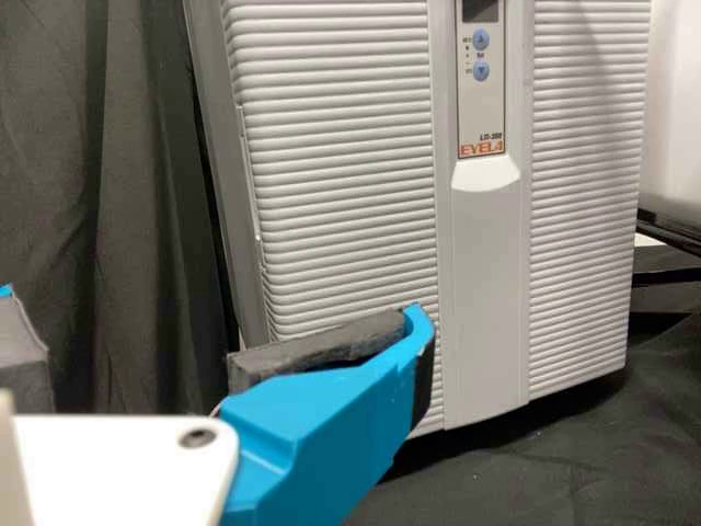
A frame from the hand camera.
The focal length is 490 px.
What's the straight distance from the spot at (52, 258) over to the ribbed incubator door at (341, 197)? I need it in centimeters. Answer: 59.3 centimeters
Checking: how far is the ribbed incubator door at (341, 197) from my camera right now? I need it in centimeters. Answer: 32.3 centimeters
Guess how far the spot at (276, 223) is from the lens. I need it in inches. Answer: 12.3 inches
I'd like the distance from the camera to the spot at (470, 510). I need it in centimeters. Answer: 36.1 centimeters
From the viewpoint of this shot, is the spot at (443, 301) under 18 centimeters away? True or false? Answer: false
